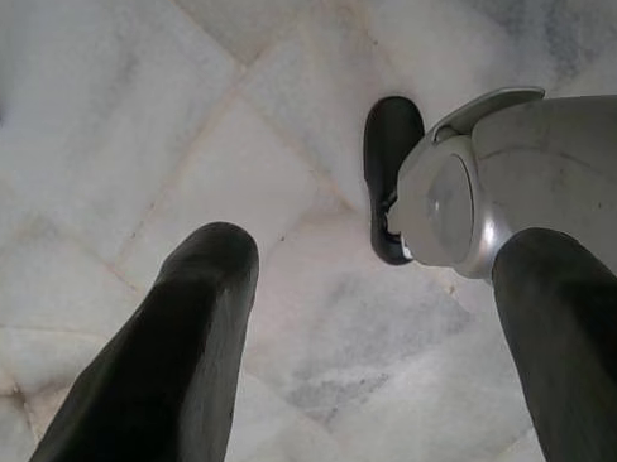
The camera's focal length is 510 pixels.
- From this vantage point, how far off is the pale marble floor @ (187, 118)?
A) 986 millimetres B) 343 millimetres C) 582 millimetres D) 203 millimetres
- C
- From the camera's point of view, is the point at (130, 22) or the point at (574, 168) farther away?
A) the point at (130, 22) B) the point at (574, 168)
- A
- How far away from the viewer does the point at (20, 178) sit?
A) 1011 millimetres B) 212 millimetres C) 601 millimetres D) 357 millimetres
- C
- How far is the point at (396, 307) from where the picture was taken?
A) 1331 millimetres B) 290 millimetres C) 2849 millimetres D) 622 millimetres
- D
